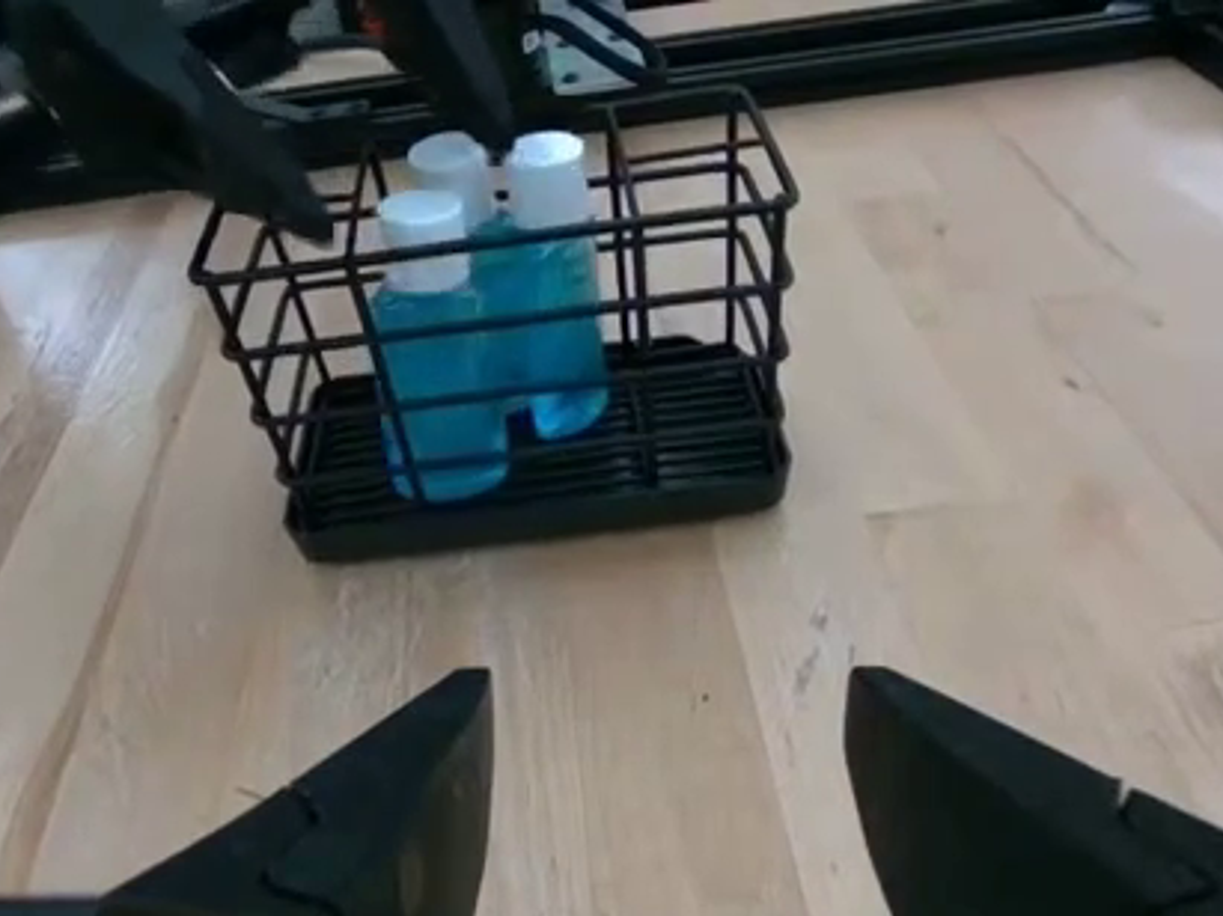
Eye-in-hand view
What does the white cap near 549,153 measure across? Use millimetres. -> Roughly 20 mm.
how far the small blue bottle near 435,367 from the white cap near 549,153
Use millimetres. -> Roughly 66 mm.
